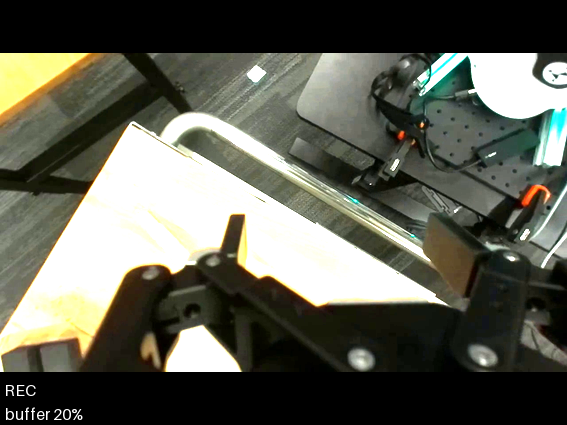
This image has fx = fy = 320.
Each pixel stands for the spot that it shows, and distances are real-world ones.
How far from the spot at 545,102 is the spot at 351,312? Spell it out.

twenty-one inches

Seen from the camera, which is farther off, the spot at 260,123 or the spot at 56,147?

the spot at 260,123

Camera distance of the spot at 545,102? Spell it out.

eighteen inches

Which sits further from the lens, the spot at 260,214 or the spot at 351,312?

the spot at 260,214

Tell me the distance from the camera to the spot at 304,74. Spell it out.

forty-nine inches

